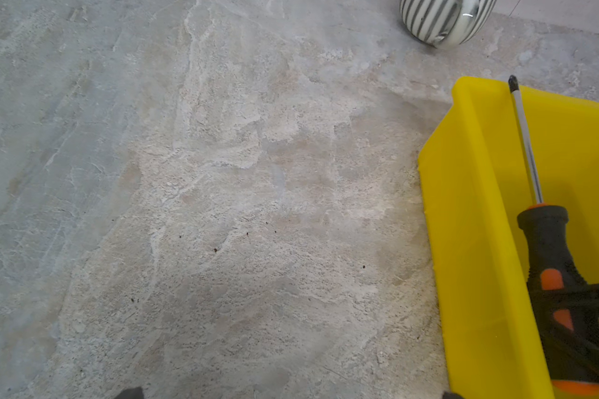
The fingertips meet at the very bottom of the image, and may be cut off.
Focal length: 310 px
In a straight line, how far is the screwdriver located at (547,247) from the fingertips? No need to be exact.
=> Around 19 centimetres.
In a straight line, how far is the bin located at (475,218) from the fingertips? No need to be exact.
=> Around 15 centimetres.
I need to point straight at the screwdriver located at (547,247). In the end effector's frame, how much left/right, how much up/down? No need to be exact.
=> Right 16 centimetres and down 2 centimetres.
